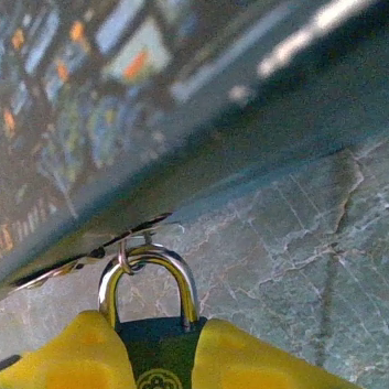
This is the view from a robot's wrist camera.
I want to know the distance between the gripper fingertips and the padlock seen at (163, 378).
9 mm
